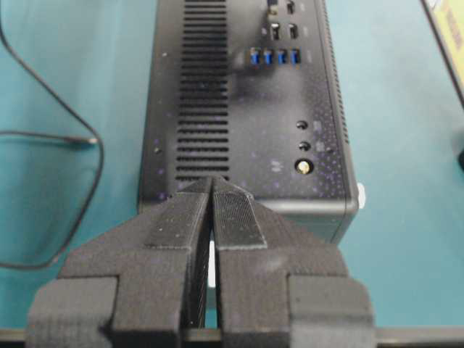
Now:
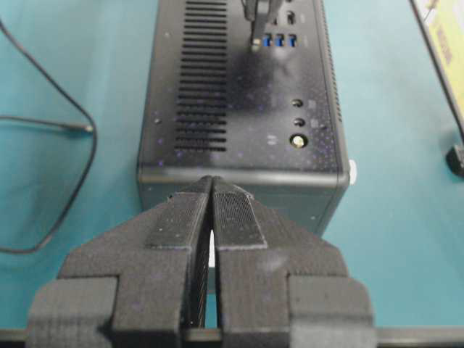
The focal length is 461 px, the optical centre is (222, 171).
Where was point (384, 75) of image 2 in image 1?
[392, 74]
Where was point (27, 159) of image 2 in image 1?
[30, 175]
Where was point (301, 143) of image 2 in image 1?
[307, 169]
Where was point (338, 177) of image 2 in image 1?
[345, 204]
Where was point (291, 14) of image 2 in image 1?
[294, 26]
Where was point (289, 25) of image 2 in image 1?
[292, 38]
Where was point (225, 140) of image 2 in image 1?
[228, 168]
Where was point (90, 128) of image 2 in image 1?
[95, 140]
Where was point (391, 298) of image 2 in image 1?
[404, 308]
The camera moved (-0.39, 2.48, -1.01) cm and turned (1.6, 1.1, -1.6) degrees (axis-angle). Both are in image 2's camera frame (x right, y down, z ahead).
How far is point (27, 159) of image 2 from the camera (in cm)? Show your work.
Match in image 1: (30, 175)
Lens distortion: small
With the camera's turn undone = (30, 175) rotated by (-1.6, -1.1, 1.6) degrees = (19, 182)
Disparity in y = 182 - 159 = 23 px
Pixels from centre = 182 - 171 = 11 px
Depth = (focal length * move down - pixels from centre * move ahead) / disparity = (461 * 2.48 - 11 * (-1.01)) / 23 = (1143.28 - (-11.11)) / 23 = 1154.39 / 23 = 50.2 cm
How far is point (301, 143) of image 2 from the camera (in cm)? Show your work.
Match in image 1: (307, 169)
Lens distortion: small
With the camera's turn undone = (307, 169) rotated by (-1.6, -1.1, 1.6) degrees = (298, 184)
Disparity in y = 184 - 143 = 41 px
Pixels from centre = 184 - 171 = 13 px
Depth = (focal length * move down - pixels from centre * move ahead) / disparity = (461 * 2.48 - 13 * (-1.01)) / 41 = (1143.28 - (-13.13)) / 41 = 1156.41 / 41 = 28.2 cm
